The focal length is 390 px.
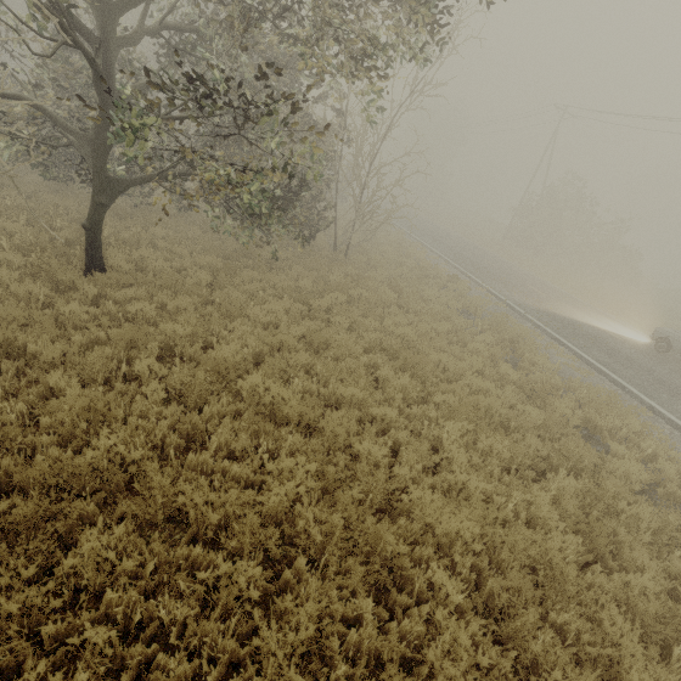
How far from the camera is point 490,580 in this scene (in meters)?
4.39

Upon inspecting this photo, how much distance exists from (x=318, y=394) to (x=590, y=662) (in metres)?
4.99

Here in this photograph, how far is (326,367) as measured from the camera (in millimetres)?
7551

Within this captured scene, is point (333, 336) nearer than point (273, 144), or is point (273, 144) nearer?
point (273, 144)

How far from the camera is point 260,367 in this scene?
6498 mm

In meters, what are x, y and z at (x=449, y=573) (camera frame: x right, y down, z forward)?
(1.22, 2.60, 4.25)

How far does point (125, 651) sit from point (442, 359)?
750 centimetres

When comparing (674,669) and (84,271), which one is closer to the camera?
(674,669)

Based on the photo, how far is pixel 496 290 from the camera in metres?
18.3

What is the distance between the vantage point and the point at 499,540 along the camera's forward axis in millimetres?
4663

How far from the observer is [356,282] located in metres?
12.8

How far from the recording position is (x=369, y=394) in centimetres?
730

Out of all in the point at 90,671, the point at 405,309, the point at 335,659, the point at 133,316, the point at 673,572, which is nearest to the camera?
the point at 90,671

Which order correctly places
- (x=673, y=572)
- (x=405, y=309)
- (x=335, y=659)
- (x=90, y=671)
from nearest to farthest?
(x=90, y=671)
(x=335, y=659)
(x=673, y=572)
(x=405, y=309)

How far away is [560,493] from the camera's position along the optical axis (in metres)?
6.05

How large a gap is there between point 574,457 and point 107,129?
1111 centimetres

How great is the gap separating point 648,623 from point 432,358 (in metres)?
5.65

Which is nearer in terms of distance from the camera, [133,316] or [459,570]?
[459,570]

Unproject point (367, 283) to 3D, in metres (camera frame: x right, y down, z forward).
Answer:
(0.93, -1.85, 12.89)

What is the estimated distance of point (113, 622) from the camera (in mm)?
3359

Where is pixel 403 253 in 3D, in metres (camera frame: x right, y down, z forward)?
(3.22, -4.40, 19.79)
